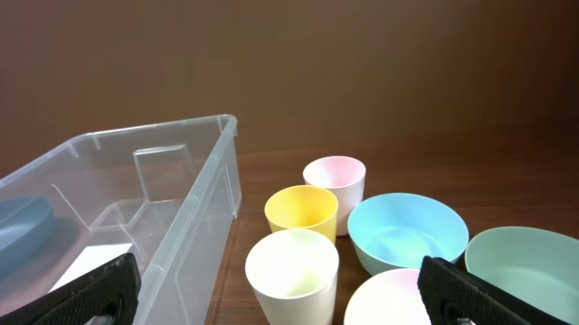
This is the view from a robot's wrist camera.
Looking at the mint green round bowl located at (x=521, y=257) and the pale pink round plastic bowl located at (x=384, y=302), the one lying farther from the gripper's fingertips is the mint green round bowl.
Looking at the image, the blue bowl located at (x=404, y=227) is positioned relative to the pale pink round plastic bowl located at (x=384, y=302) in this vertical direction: up.
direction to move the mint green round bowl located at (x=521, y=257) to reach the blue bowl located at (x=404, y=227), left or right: left
